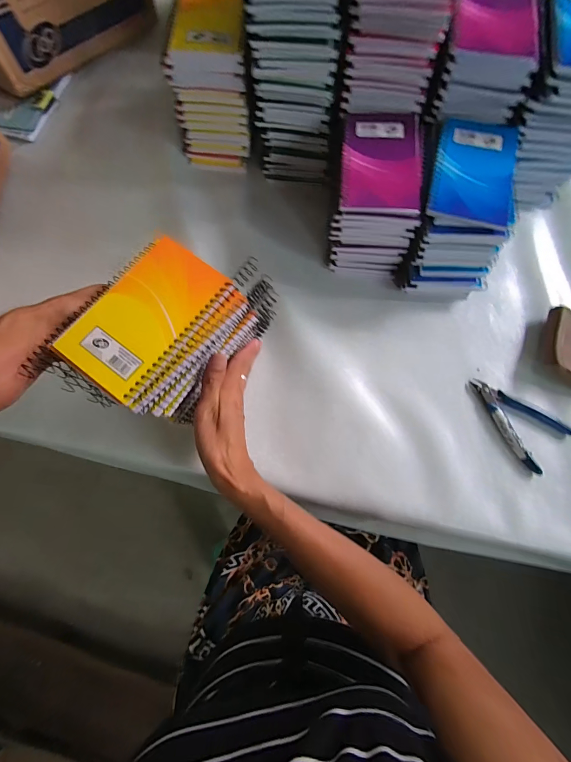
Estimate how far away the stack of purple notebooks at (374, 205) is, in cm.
41.2
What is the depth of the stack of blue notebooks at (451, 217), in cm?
40.0
